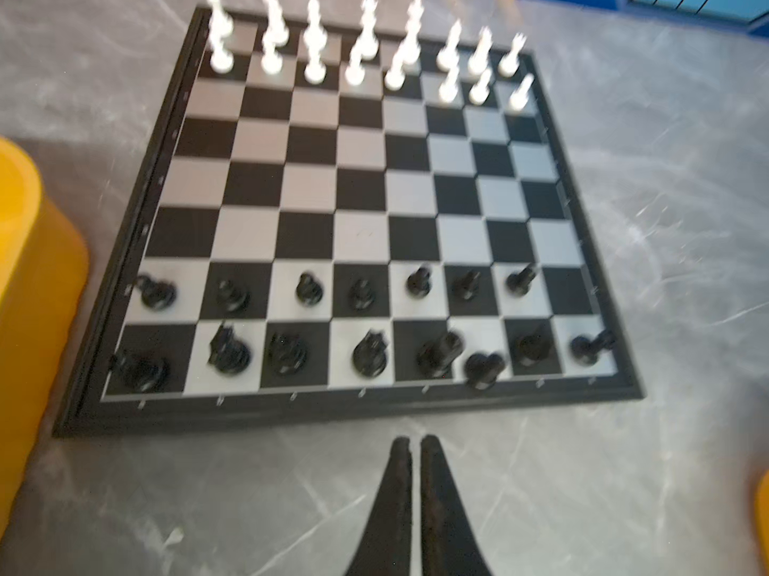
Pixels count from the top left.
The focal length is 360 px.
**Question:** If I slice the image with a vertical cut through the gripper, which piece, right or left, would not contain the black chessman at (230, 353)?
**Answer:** right

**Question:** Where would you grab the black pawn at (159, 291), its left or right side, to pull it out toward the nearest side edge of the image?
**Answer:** left

